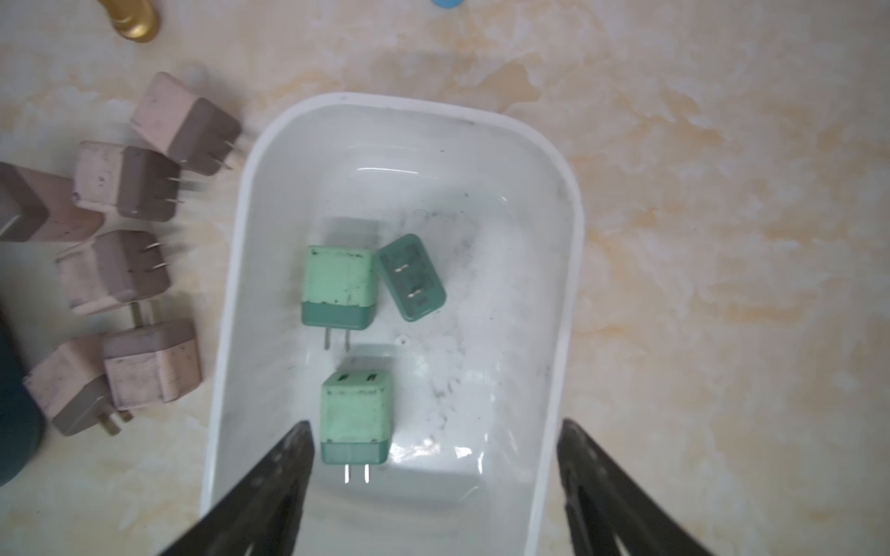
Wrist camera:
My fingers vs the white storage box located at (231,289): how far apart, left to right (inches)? left: 4.0
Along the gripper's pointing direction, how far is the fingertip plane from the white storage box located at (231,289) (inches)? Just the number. 2.7
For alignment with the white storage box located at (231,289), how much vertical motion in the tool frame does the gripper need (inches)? up: 0.5
